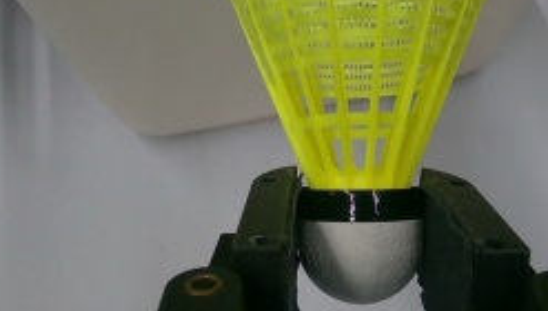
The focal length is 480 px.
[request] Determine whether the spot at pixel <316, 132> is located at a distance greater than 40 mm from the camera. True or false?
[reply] true
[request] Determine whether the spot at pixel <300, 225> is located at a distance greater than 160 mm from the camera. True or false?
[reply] false
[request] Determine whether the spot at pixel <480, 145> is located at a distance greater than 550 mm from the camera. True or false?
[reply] false
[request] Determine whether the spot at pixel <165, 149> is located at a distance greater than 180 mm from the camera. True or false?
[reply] true
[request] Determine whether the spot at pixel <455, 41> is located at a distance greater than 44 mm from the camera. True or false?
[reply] true
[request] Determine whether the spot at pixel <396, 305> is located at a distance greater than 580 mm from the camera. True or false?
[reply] false
